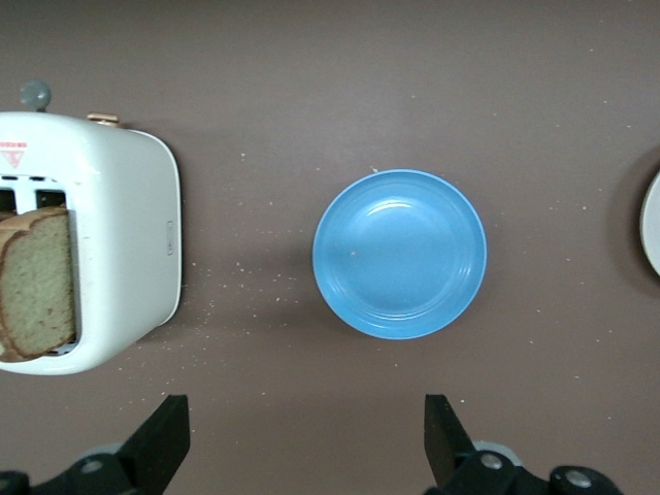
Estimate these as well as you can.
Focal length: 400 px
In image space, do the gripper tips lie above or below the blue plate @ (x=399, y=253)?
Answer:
below
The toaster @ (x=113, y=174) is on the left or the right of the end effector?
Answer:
left
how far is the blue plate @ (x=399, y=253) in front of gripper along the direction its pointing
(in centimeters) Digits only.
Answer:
31.4
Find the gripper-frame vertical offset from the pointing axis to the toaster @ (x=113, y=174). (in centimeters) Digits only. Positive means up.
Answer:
11.2
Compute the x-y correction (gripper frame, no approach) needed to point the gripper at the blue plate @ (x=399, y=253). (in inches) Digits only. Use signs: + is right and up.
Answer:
(3.5, 1.3)
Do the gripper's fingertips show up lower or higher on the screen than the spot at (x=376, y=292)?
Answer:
lower
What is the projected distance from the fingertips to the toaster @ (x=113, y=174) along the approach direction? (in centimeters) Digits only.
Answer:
17.8
